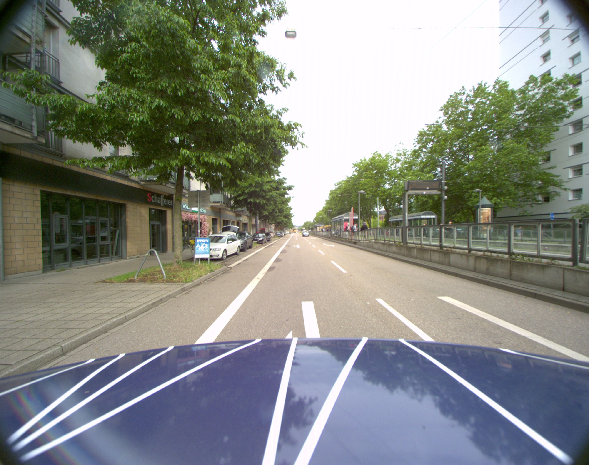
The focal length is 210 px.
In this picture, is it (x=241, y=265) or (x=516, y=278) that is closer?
(x=516, y=278)

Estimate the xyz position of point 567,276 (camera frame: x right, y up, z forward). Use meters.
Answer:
(5.25, -0.81, 4.00)

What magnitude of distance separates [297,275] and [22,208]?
940cm

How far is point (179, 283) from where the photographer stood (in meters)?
6.75

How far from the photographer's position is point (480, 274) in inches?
233

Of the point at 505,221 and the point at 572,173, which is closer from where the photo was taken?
the point at 572,173

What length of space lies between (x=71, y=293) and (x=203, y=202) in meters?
5.01

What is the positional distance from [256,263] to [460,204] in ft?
143

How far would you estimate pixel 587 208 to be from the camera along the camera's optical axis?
19788mm

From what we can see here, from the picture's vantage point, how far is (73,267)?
8711mm

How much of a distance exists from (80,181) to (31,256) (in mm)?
3256

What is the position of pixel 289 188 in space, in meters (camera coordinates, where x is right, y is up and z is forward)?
(-0.76, 5.32, 23.70)

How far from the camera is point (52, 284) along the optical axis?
21.1ft

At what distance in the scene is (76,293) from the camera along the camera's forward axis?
18.2 feet

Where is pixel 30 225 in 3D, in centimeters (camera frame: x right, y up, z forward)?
(-897, 31, 699)

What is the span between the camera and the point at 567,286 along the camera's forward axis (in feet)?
13.1

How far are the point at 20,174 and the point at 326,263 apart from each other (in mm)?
11673

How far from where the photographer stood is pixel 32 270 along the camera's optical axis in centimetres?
701

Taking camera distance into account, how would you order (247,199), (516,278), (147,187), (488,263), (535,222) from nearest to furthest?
(516,278) → (488,263) → (147,187) → (247,199) → (535,222)

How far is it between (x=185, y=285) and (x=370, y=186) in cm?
4072

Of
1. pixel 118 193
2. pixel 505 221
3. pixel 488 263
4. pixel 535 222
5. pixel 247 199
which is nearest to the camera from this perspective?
pixel 488 263

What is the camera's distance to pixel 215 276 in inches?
314

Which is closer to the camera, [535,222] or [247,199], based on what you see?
[247,199]
